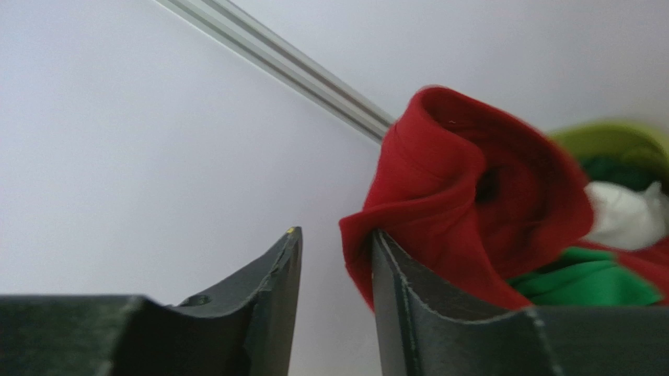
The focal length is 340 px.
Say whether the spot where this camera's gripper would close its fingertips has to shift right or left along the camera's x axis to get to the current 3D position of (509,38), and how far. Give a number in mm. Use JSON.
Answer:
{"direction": "right", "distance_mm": 154}

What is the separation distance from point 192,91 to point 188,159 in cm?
7.3

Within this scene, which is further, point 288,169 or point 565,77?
point 288,169

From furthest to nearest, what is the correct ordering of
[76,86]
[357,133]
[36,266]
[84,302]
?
[357,133]
[76,86]
[36,266]
[84,302]

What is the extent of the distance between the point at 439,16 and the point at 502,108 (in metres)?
0.14

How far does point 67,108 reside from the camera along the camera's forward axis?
0.30 meters

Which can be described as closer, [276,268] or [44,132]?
[276,268]

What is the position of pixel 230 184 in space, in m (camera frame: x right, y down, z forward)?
(-0.117, -0.008, 0.364)

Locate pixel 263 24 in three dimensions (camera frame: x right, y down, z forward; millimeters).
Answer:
(-82, -181, 365)

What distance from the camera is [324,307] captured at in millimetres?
406

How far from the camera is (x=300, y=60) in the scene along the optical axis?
0.39 m

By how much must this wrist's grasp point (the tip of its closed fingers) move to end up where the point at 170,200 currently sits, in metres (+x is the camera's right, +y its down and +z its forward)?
(-0.167, -0.010, 0.186)

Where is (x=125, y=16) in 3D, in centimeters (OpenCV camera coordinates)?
(-20.9, -17.1, 32.7)

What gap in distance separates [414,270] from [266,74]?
35.6cm

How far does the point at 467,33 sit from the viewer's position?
31.0 centimetres

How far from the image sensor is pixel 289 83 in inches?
15.88

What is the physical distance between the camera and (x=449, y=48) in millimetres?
332

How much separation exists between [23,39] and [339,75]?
0.975 ft

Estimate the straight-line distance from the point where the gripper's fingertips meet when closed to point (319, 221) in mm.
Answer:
272

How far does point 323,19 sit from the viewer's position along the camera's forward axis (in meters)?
0.34

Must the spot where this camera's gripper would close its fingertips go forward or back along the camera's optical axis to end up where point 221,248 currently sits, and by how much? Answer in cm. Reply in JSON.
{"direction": "forward", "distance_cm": 20.4}

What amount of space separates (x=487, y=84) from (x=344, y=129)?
179 mm

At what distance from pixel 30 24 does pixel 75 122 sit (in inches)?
3.49

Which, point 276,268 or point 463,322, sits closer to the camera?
point 463,322

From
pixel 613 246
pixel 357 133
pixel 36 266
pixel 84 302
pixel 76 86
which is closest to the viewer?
pixel 84 302

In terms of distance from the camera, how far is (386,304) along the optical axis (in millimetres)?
96

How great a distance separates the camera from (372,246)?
130 millimetres
